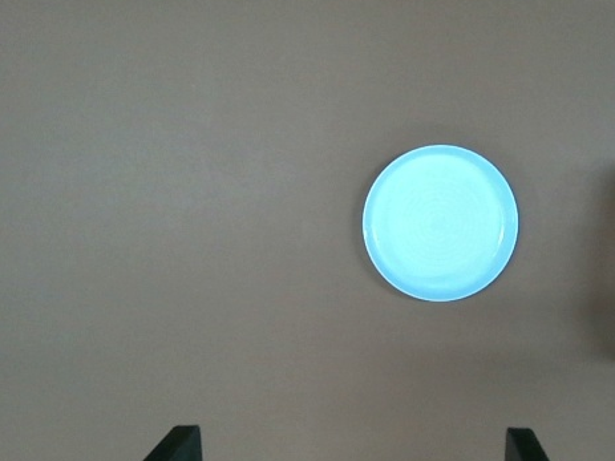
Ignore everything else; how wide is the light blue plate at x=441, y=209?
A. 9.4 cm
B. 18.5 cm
B
